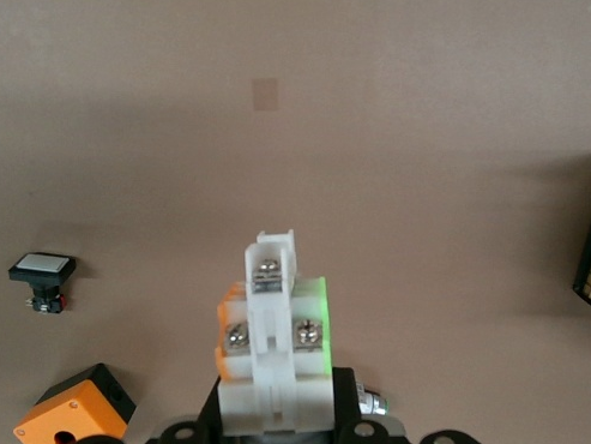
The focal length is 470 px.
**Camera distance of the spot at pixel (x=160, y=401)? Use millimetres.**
541 mm.

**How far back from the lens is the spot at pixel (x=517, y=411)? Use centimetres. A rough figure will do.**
54 cm.

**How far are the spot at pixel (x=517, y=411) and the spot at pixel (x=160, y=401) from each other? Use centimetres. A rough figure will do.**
42 cm.

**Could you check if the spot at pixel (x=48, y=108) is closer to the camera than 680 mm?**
Yep.

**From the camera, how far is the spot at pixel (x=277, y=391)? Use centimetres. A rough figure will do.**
12 cm.

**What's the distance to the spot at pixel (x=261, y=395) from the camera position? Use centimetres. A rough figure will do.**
12 cm.

